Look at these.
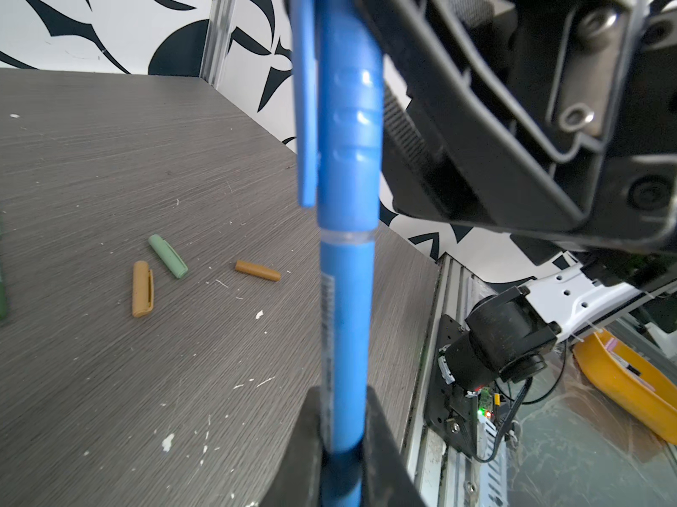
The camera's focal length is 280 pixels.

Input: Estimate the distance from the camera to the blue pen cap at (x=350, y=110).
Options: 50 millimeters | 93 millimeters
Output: 50 millimeters
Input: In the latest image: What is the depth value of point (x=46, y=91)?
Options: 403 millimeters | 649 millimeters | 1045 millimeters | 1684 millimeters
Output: 403 millimeters
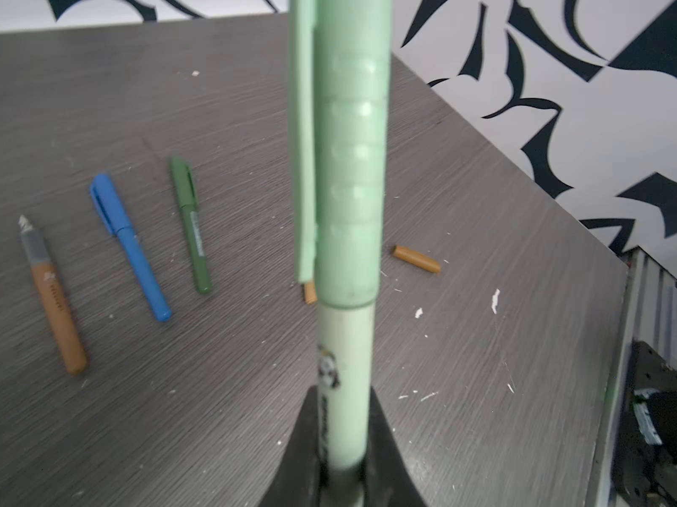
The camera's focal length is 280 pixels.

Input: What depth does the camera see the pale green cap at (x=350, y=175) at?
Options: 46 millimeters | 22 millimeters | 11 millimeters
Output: 46 millimeters
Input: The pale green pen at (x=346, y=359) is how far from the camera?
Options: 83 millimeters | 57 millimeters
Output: 57 millimeters
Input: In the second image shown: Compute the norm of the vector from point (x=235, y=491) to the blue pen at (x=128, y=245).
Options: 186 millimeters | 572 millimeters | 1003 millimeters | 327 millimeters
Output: 186 millimeters
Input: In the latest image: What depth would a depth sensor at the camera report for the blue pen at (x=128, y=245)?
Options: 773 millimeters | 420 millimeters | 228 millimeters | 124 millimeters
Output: 228 millimeters
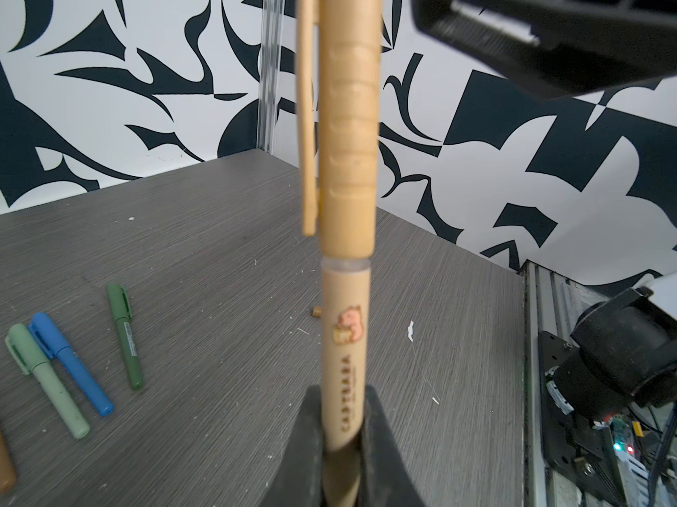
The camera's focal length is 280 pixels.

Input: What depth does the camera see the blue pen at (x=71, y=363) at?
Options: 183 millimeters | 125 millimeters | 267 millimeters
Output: 267 millimeters
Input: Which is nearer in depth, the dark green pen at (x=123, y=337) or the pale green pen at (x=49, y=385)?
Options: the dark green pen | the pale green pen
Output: the pale green pen
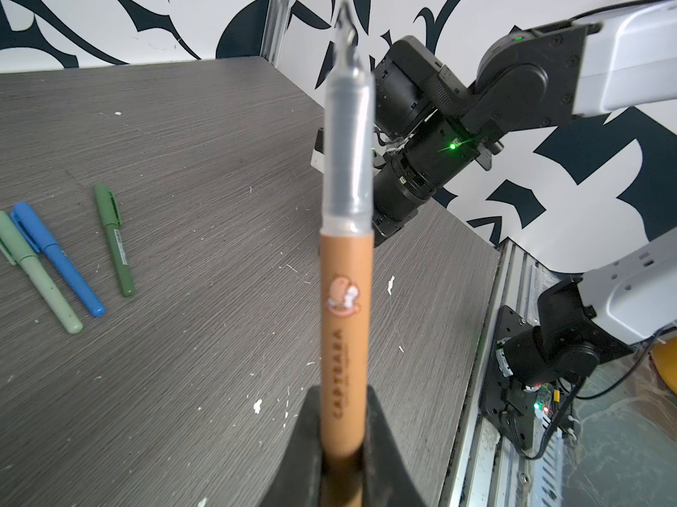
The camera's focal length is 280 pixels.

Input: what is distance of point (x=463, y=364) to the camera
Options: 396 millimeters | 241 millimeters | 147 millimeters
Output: 396 millimeters
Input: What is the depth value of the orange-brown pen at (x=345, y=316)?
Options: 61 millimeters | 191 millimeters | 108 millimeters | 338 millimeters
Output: 61 millimeters
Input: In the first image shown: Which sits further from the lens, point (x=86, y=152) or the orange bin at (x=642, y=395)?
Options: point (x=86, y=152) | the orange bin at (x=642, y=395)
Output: the orange bin at (x=642, y=395)
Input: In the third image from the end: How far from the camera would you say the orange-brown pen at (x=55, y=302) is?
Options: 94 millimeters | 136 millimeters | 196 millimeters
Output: 196 millimeters
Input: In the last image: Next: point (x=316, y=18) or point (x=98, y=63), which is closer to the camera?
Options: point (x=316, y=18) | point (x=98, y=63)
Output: point (x=98, y=63)
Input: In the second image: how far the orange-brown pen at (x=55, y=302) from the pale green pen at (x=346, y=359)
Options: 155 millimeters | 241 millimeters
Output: 241 millimeters
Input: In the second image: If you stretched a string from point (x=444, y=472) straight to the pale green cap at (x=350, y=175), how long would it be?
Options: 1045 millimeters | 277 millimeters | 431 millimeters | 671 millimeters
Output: 277 millimeters
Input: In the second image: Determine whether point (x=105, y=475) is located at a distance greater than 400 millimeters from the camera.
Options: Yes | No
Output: No
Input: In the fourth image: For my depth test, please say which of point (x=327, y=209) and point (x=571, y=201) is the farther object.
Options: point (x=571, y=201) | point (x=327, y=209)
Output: point (x=571, y=201)
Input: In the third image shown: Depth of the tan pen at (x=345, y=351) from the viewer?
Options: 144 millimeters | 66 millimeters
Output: 66 millimeters
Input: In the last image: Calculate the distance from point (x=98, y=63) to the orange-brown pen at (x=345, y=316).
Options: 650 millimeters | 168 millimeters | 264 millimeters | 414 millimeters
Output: 650 millimeters
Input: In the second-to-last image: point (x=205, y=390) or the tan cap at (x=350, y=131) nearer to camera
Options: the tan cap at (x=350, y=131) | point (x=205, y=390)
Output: the tan cap at (x=350, y=131)
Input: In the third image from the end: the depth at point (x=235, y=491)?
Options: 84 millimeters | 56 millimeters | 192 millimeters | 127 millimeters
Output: 192 millimeters
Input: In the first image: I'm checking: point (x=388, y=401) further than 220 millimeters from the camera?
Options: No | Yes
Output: Yes
